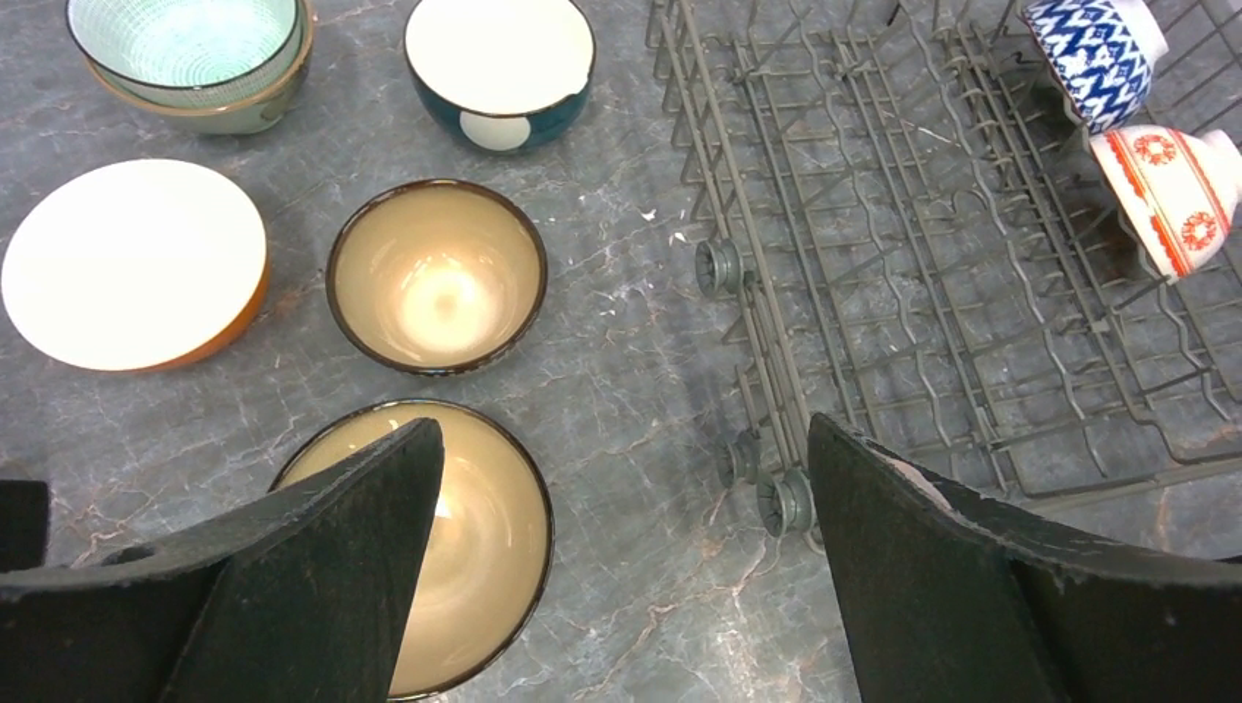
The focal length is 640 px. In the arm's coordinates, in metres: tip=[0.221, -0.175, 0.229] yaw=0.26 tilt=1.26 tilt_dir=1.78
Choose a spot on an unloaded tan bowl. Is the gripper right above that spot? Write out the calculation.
Unloaded tan bowl: at (437, 276)
Going straight down, the gripper lands at: (571, 531)
Offset right in the image ≈ -0.084 m
Offset up in the image ≈ 0.144 m
Image right, in the arm's axes = (cos(yaw), sin(yaw)) = (cos(0.26), sin(0.26)) = (0.966, 0.257)
Image up, in the arm's axes = (-sin(yaw), cos(yaw)) = (-0.257, 0.966)
Move = offset right × image right + offset up × image up = -0.084 × (0.966, 0.257) + 0.144 × (-0.257, 0.966) = (-0.118, 0.118) m
Goal = tip + move = (0.221, -0.175) + (-0.118, 0.118) = (0.103, -0.057) m
Length of the move = √((-0.118)² + 0.118²) = 0.167 m
Lined up (within 0.02 m)? 0.167 ≥ 0.02, so no
